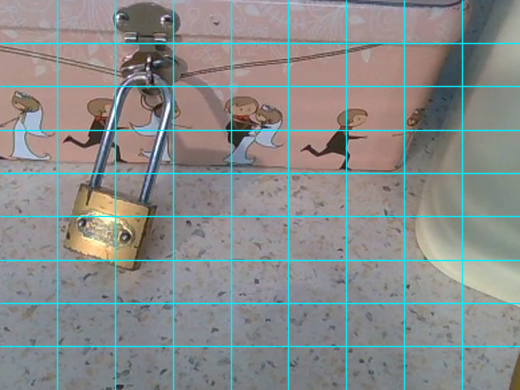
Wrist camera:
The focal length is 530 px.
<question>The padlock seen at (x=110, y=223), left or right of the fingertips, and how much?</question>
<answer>That's 0.051 m to the left.</answer>
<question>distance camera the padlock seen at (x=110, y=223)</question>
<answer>Its depth is about 0.195 m.</answer>
